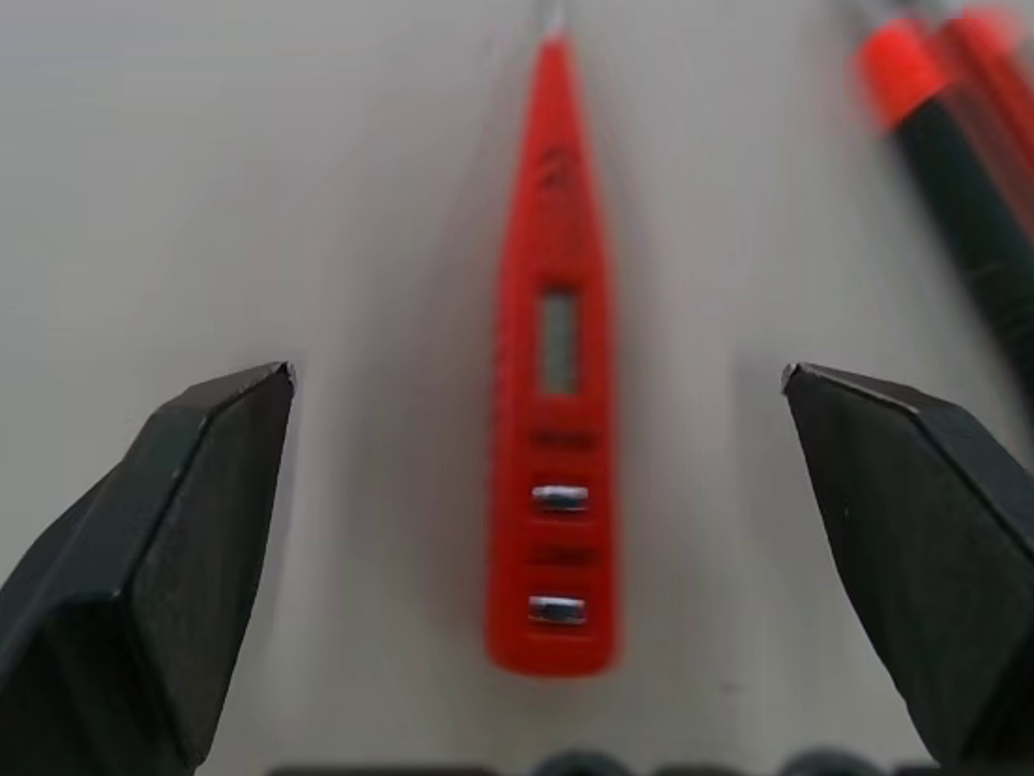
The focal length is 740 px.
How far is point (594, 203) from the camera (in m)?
0.114
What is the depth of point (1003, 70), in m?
0.130
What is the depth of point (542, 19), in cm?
13.3
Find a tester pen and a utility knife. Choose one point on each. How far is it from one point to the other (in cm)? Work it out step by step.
Tester pen: at (553, 370), depth ~ 10.2 cm
Utility knife: at (989, 218), depth ~ 12.0 cm
Gap across the image ~ 7.8 cm
Depth gap = 12.0 - 10.2 = 1.8 cm
Total distance = sqrt(gap across the image**2 + depth gap**2) = sqrt(7.8**2 + 1.8**2) = 8.0 cm
